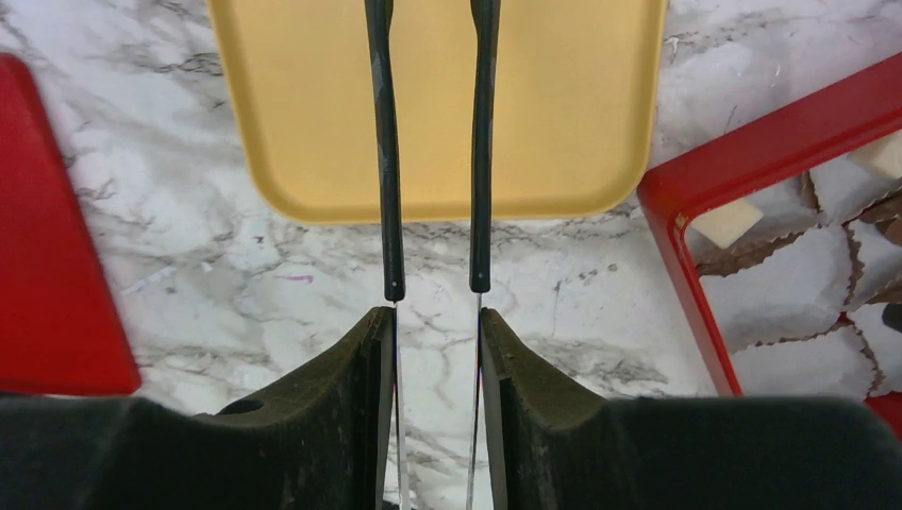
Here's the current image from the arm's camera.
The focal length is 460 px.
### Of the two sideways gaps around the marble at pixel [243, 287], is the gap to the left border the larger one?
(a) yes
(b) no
b

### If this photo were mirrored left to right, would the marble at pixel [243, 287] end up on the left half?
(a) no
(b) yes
a

